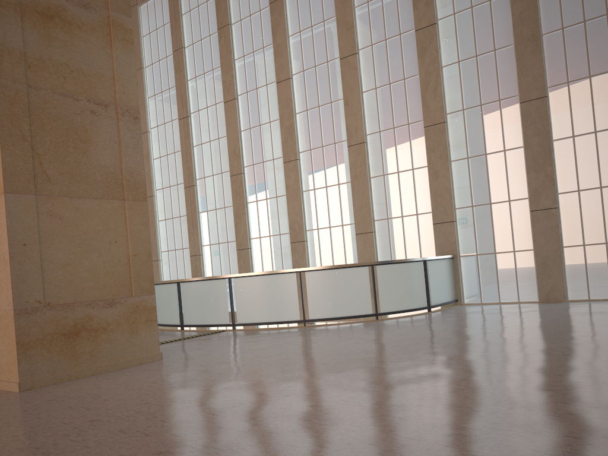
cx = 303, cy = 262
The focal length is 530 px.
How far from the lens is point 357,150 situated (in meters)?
20.6

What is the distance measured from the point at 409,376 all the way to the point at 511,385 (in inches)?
59.3

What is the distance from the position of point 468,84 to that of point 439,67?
3.93 ft

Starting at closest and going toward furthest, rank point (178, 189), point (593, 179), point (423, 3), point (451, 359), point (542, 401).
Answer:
point (542, 401) → point (451, 359) → point (593, 179) → point (423, 3) → point (178, 189)

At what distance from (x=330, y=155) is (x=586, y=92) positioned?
370 inches

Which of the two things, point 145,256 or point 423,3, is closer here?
point 145,256

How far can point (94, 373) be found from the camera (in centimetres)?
1033

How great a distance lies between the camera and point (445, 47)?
727 inches

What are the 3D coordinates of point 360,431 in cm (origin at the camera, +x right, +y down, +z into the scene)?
(58, 172, 535)

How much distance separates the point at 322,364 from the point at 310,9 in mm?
17565

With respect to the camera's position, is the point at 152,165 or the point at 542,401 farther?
the point at 152,165

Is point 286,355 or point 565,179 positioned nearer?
point 286,355

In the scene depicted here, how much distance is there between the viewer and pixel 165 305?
61.7 ft

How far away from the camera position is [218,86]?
2528 cm

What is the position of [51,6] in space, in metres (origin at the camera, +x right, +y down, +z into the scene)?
(-4.95, -5.01, 10.30)

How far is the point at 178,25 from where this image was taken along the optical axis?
26.6m

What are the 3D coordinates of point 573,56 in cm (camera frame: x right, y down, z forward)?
(823, -630, 1605)

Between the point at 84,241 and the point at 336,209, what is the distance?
1255 cm

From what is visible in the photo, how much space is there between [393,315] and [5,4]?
50.3ft

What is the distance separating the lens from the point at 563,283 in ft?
53.6

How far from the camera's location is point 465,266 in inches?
722

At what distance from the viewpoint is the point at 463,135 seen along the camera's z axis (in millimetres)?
18197

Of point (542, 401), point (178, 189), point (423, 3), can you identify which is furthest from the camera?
point (178, 189)
